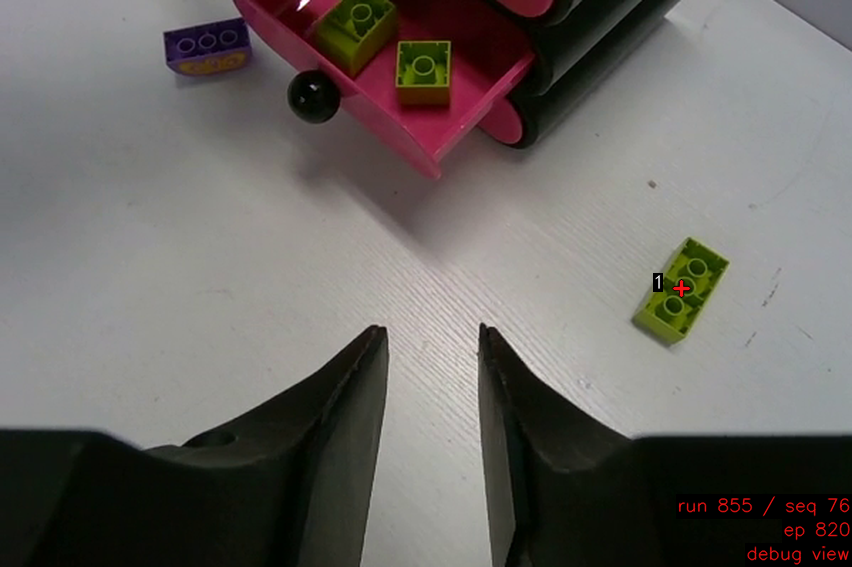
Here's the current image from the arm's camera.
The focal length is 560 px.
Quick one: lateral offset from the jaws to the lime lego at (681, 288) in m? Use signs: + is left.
-0.155
